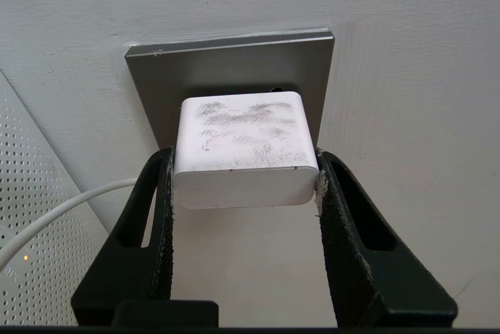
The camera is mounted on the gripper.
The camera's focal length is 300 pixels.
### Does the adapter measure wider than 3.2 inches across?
no

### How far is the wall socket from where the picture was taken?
roughly 5.0 inches

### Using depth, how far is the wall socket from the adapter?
roughly 1.5 inches

